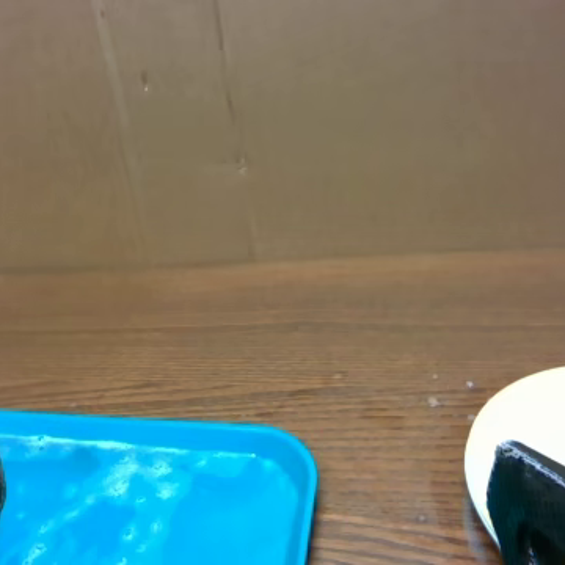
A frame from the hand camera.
Does the light blue plate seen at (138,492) lie on the left-hand or right-hand side of the gripper?
left
How much more must the gripper move forward for its fingers to be level with the light blue plate? [cm] No need to be exact. Number only.
17
